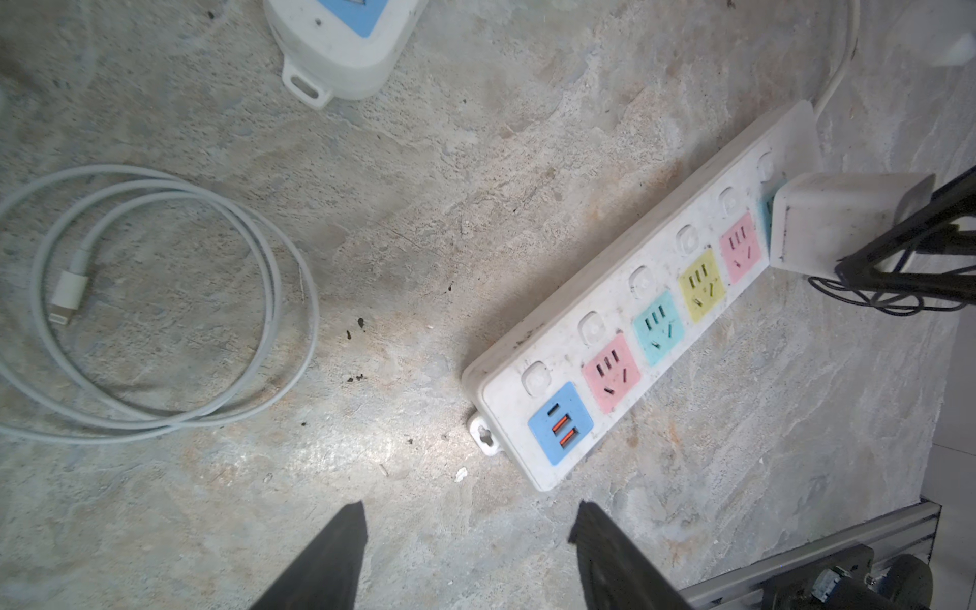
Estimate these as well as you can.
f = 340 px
1.5 in forward along the gripper axis — would that still leave it short of the white power strip at (560,377)? Reply YES or NO. -> YES
Am I, at my fingertips, closer than 4.9 in to the white plug at (72,282)? Reply YES or NO. -> NO
Is the gripper's aim off the white power strip at (560,377) by no more than 1 in? Reply YES or NO. -> NO
